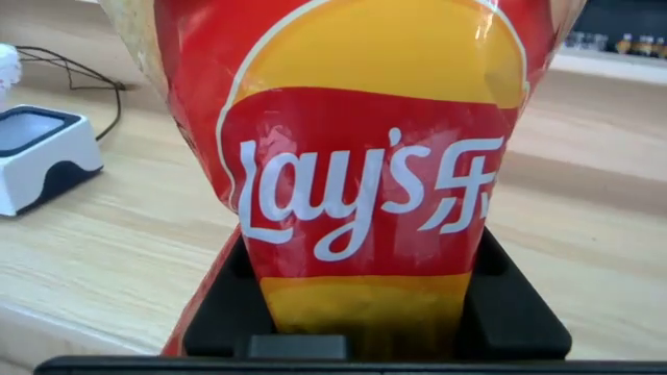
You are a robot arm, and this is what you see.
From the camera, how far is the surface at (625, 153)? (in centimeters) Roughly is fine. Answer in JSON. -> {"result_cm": 52}
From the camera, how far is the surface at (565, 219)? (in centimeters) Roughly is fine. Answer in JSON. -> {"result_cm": 40}
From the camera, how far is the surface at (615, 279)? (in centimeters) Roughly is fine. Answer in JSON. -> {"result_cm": 33}
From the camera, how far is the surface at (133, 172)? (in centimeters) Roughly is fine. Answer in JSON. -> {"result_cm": 42}
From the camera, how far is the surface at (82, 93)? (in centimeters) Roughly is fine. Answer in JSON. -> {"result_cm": 65}
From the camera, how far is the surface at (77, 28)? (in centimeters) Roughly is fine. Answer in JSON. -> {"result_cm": 72}
